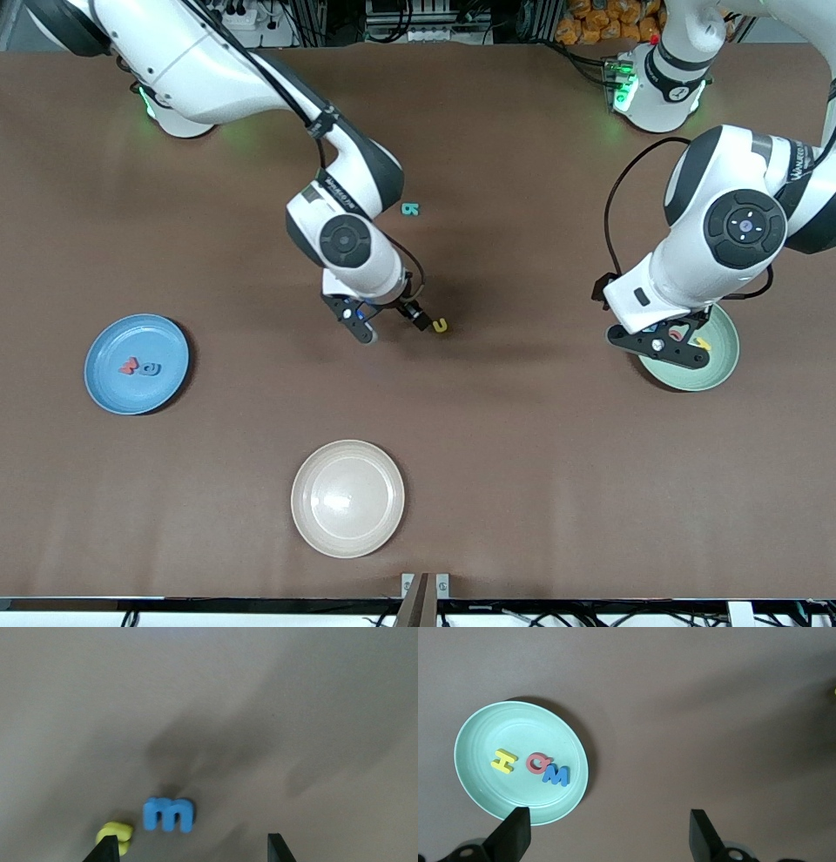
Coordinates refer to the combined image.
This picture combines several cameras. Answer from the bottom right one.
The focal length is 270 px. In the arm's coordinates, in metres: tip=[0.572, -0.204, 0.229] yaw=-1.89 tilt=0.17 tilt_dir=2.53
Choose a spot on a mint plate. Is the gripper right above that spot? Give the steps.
Mint plate: pixel (486, 738)
Spot straight below the gripper: (628, 722)
Error right in the picture ≈ -0.215 m
Error up in the picture ≈ -0.023 m
Picture right, in the arm's axes = (cos(yaw), sin(yaw)) = (cos(-1.89), sin(-1.89)) = (-0.314, -0.949)
Picture up, in the arm's axes = (-sin(yaw), cos(yaw)) = (0.949, -0.314)
Move = error right · picture right + error up · picture up = -0.215 · (-0.314, -0.949) + (-0.023) · (0.949, -0.314) = (0.046, 0.211) m
Target = tip + move = (0.572, -0.204) + (0.046, 0.211) = (0.618, 0.007) m
Distance to move = √(0.046² + 0.211²) = 0.216 m
Lined up (within 0.02 m)? 0.216 ≥ 0.02, so no
